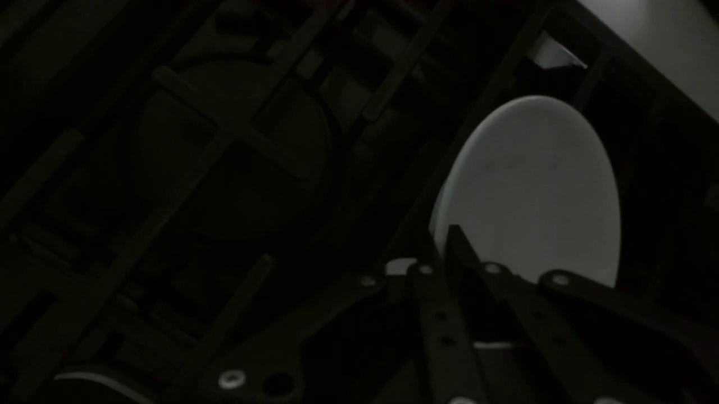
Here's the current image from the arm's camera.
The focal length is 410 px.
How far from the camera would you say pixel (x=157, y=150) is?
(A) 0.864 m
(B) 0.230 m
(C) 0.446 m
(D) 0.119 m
(B) 0.230 m
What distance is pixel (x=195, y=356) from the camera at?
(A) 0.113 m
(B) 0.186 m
(B) 0.186 m
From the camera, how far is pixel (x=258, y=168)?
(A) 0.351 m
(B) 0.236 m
(B) 0.236 m
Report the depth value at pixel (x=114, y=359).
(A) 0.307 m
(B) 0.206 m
(B) 0.206 m
